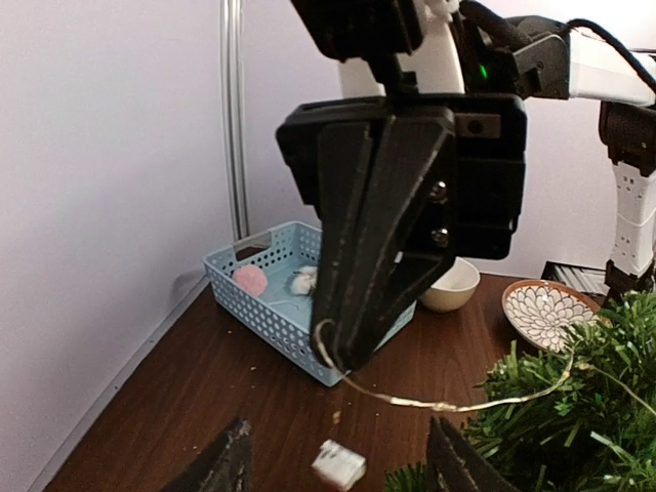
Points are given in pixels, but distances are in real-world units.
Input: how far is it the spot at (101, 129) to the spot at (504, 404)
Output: The spot at (101, 129) and the spot at (504, 404) sit about 49.4cm from each other.
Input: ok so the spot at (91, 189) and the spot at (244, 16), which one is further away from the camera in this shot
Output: From the camera's viewpoint, the farther of the spot at (91, 189) and the spot at (244, 16) is the spot at (244, 16).
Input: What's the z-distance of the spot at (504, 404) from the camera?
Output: The camera sees the spot at (504, 404) at a depth of 13.2cm.
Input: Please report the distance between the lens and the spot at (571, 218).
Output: The camera is separated from the spot at (571, 218) by 63.1cm.
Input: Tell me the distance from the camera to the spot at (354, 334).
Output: The spot at (354, 334) lies at roughly 8.6cm from the camera.
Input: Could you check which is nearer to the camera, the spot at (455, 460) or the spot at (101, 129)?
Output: Of the spot at (455, 460) and the spot at (101, 129), the one in front from the camera's view is the spot at (455, 460).
